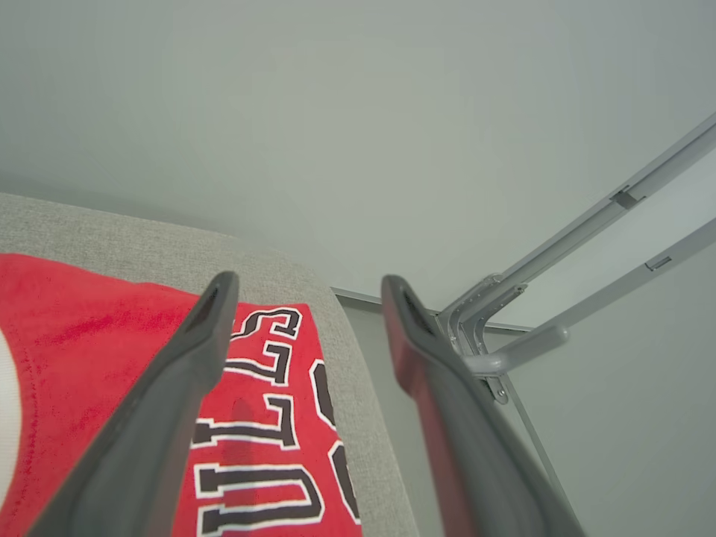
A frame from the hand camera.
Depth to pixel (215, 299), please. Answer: Close to 90 millimetres.
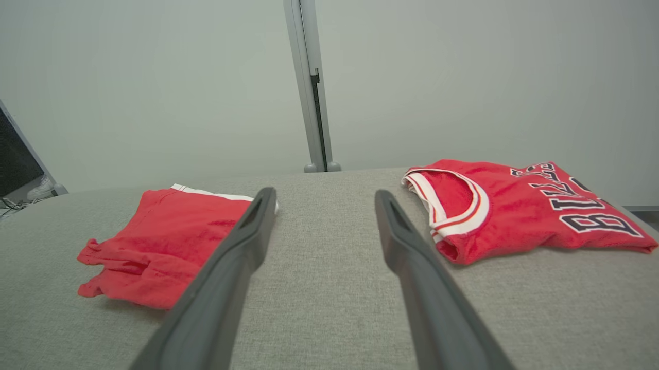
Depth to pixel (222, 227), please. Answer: Close to 248 millimetres.
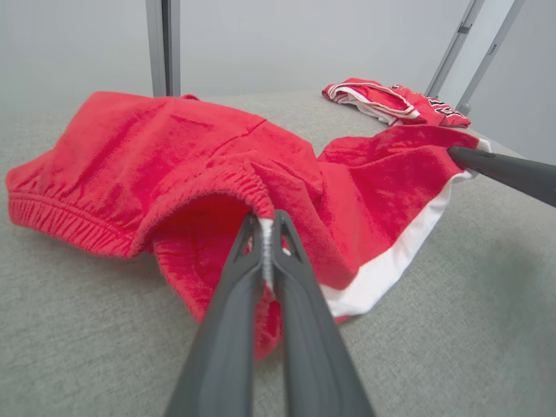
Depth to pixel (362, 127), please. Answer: Close to 378 millimetres.
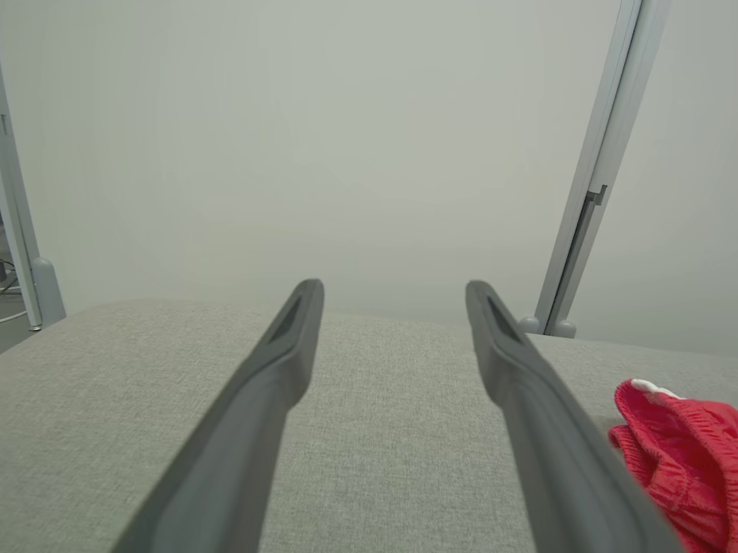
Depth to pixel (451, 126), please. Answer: Close to 581 millimetres.
